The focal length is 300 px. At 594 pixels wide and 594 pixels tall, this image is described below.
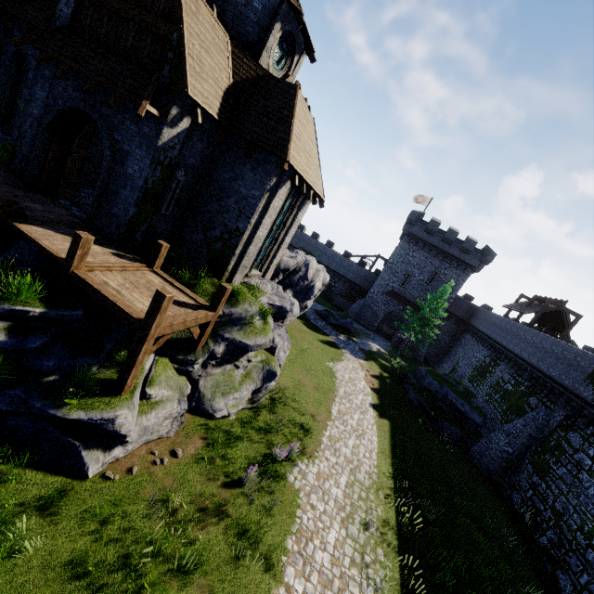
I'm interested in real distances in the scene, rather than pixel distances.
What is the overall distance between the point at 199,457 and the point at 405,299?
37038 millimetres

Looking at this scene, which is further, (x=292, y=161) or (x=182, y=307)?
(x=292, y=161)

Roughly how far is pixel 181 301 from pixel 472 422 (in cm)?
2403

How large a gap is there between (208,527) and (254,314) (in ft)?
23.8

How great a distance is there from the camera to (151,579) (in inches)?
256

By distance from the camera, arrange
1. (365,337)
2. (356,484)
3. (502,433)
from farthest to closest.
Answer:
(365,337), (502,433), (356,484)

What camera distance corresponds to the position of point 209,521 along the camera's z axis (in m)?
8.17

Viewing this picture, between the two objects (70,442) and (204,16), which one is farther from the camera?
(204,16)

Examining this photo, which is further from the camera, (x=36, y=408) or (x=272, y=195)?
(x=272, y=195)

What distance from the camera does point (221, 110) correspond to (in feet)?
38.0

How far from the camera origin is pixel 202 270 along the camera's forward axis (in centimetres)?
1348

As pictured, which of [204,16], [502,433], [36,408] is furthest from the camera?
[502,433]

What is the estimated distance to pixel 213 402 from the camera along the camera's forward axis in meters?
11.6

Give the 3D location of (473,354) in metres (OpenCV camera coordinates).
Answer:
(20.85, 6.73, 35.03)

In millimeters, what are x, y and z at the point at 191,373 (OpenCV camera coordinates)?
(-3946, 2868, 11125)

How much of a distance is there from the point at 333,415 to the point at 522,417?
14266 millimetres

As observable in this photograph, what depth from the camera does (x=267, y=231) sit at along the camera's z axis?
1472 centimetres

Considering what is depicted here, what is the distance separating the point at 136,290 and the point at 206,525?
273 inches

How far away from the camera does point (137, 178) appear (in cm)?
1040

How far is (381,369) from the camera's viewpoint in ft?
93.7

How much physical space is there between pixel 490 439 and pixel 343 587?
1730cm

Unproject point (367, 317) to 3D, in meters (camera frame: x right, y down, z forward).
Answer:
(10.17, 3.03, 43.12)

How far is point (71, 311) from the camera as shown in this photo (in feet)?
25.9
